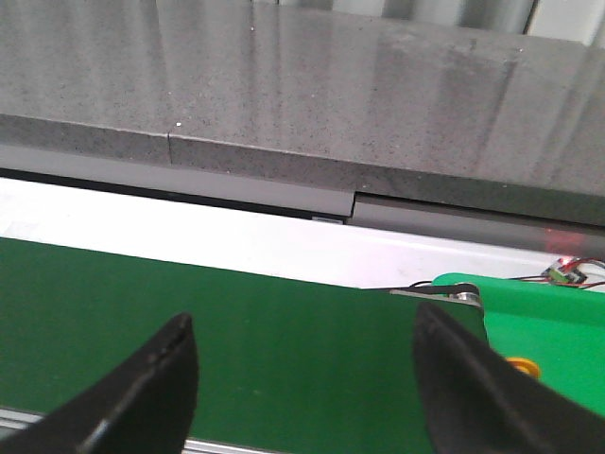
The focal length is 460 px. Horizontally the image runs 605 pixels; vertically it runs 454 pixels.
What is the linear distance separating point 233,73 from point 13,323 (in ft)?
1.54

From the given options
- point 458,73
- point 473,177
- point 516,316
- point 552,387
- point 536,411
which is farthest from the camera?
point 458,73

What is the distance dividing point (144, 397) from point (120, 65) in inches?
27.18

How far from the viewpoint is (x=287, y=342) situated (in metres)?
0.35

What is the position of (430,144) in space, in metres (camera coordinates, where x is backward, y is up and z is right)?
(-0.567, 0.089, 0.152)

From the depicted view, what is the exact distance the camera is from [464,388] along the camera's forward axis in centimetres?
8.5

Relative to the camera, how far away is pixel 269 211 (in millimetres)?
593

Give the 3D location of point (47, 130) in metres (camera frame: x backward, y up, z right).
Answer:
(-0.544, 0.102, -0.301)

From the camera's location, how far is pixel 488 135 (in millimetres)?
598

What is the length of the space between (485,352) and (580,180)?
520 millimetres

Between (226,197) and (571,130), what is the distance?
470 mm

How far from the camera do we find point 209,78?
672mm

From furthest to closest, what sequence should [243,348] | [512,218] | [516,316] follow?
[512,218] → [516,316] → [243,348]

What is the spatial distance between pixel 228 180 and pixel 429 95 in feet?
1.10

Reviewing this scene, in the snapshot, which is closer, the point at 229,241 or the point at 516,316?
the point at 516,316

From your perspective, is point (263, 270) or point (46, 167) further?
point (46, 167)

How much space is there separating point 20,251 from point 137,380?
381 millimetres

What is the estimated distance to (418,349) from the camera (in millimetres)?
110

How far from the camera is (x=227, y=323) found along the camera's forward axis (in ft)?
1.17

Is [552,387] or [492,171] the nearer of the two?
[552,387]

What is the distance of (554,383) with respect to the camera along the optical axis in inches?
16.45

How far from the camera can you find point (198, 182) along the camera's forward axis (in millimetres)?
577

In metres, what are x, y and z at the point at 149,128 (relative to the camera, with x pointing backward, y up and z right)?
(-0.534, 0.102, -0.180)
